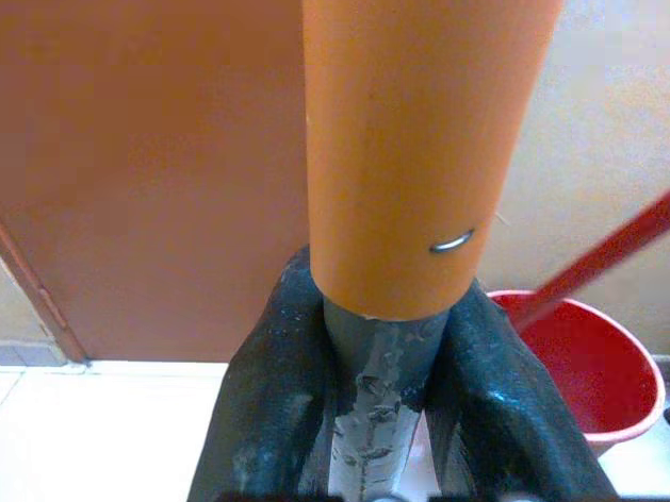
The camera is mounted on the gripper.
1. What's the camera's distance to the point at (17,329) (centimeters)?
about 98.3cm
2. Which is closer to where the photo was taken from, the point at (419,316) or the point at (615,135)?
the point at (419,316)
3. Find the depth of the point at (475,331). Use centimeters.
about 6.6cm
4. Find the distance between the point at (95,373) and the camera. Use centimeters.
about 97.3cm
